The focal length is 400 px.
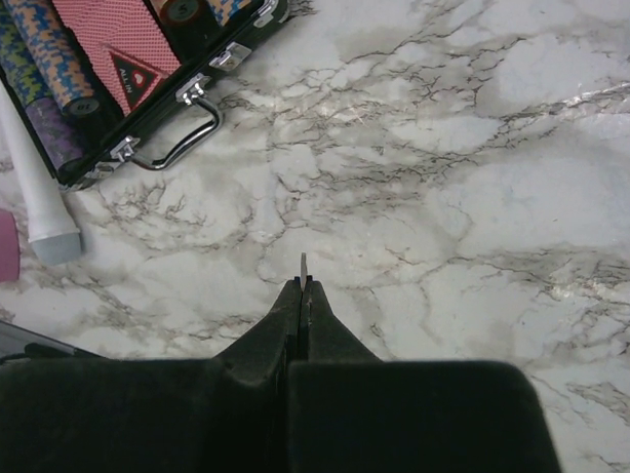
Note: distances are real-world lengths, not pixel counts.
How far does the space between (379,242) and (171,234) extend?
0.22m

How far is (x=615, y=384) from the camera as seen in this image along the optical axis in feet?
0.92

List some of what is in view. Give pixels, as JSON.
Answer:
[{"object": "key", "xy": [304, 263]}]

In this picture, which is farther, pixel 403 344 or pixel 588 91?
pixel 403 344

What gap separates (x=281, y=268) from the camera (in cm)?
37.1

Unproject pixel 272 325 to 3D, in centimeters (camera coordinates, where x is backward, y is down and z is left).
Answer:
(-10.1, 2.2, 1.1)

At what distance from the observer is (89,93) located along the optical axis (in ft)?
1.23

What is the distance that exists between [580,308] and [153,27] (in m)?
0.40

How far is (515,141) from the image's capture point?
0.27 meters

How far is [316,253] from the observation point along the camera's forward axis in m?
0.35

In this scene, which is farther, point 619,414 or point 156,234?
point 156,234

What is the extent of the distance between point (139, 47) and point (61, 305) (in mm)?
347

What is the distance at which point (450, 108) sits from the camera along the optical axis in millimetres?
286

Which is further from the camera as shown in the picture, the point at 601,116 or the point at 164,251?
the point at 164,251

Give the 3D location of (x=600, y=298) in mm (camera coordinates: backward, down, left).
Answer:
(-273, 43, -198)

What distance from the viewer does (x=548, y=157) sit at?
0.880ft

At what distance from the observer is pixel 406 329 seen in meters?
0.34

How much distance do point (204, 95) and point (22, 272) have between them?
1.295 feet
